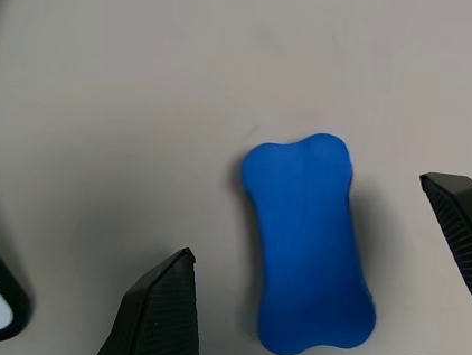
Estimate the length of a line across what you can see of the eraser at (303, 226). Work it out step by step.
Actual size: about 6.7 cm
Endpoints: (293, 142), (319, 345)
Apparent size = sqrt((319 - 293)^2 + (345 - 142)^2) = 205 px
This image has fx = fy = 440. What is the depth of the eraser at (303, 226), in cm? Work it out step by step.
Distance from the camera = focal length * actual size / apparent size = 440 * 6.7 / 205 = 14.4 cm
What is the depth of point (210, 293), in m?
0.156
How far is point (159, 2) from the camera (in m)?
0.160
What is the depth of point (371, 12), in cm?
16.3
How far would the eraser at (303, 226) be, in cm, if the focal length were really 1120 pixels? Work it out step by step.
Distance from the camera = focal length * actual size / apparent size = 1120 * 6.7 / 205 = 36.6 cm
